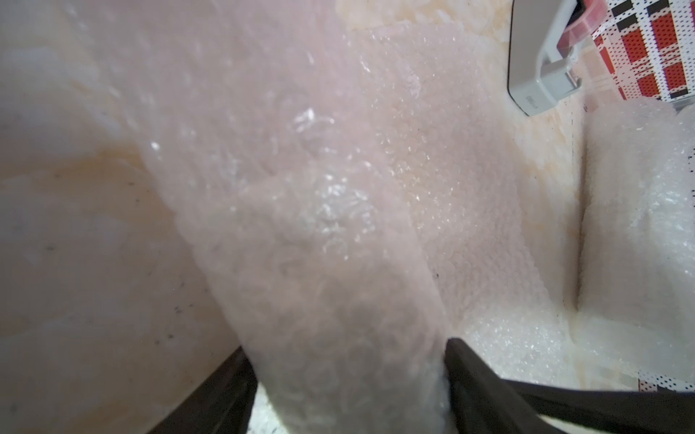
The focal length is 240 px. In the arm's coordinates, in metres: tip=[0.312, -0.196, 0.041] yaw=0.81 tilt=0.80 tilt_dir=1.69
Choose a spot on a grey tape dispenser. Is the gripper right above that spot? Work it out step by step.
Grey tape dispenser: pixel (542, 67)
Where the gripper would land: (317, 330)
Error right in the picture ≈ 0.198 m
Error up in the picture ≈ 0.186 m
Picture right, in the arm's axes = (cos(yaw), sin(yaw)) = (cos(0.81), sin(0.81)) = (0.689, 0.724)
Picture up, in the arm's axes = (-sin(yaw), cos(yaw)) = (-0.724, 0.689)
Move = error right * picture right + error up * picture up = 0.198 * (0.689, 0.724) + 0.186 * (-0.724, 0.689) = (0.002, 0.272) m
Goal = tip + move = (0.312, -0.196) + (0.002, 0.272) = (0.314, 0.076) m
Length of the move = sqrt(0.002^2 + 0.272^2) = 0.272 m
Lined up (within 0.02 m)? 0.272 >= 0.02, so no
